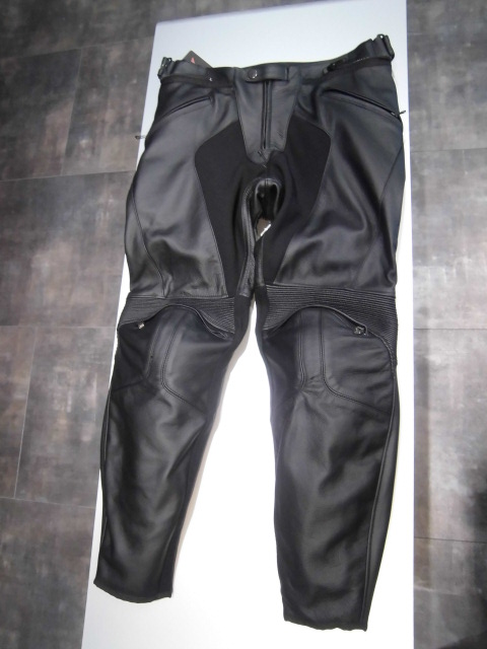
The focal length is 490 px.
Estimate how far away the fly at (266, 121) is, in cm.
99.2
